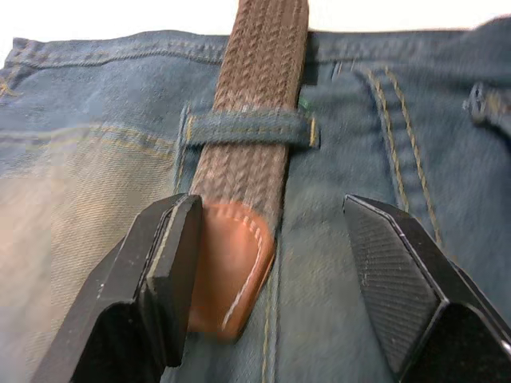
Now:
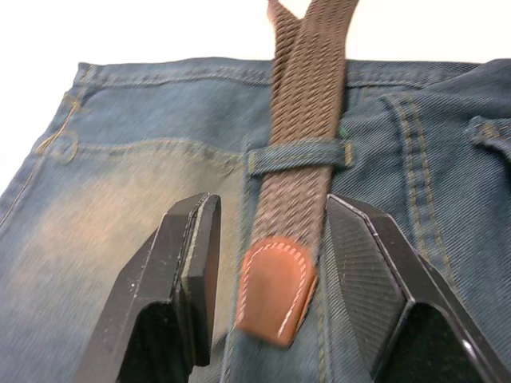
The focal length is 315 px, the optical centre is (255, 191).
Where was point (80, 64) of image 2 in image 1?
[15, 40]
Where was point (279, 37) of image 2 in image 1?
[241, 4]
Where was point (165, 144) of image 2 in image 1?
[95, 130]
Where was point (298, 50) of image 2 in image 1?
[261, 18]
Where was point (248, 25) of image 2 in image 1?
out of view
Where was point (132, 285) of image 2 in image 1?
on the gripper
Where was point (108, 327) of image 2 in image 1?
on the gripper
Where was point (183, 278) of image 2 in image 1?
on the gripper
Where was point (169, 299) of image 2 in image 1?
on the gripper
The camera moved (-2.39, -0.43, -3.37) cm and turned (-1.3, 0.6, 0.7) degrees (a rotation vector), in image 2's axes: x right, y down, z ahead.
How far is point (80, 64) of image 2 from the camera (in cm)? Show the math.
Same point in image 1: (15, 40)
Lens distortion: small
With the camera's turn undone = (15, 40) rotated by (1.3, -0.6, -0.7) degrees = (5, 33)
Disparity in x = 5 - 80 = -75 px
Pixels from centre = 5 - 255 = -250 px
Depth = (focal length × move right - pixels from centre × move ahead) / disparity = (315 × (-2.39) - (-250) × (-3.37)) / (-75) = (-752.85 - 842.5) / (-75) = -1595.35 / (-75) = 21.3 cm
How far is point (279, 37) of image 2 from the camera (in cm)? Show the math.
Same point in image 1: (241, 4)
Lens distortion: small
With the camera's turn undone = (241, 4) rotated by (1.3, -0.6, -0.7) degrees = (235, -6)
Disparity in x = 235 - 279 = -44 px
Pixels from centre = 235 - 255 = -20 px
Depth = (focal length × move right - pixels from centre × move ahead) / disparity = (315 × (-2.39) - (-20) × (-3.37)) / (-44) = (-752.85 - 67.4) / (-44) = -820.25 / (-44) = 18.6 cm
